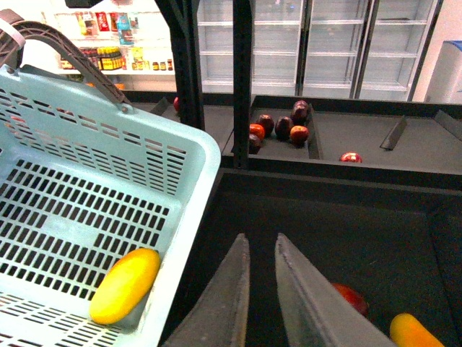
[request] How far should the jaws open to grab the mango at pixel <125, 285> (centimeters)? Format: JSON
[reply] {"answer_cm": 5.9}
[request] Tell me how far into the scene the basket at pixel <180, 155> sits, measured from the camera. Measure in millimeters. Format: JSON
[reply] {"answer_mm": 370}
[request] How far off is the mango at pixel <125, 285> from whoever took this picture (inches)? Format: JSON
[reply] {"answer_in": 14.9}
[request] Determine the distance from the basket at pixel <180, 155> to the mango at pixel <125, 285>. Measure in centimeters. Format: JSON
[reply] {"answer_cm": 18.7}
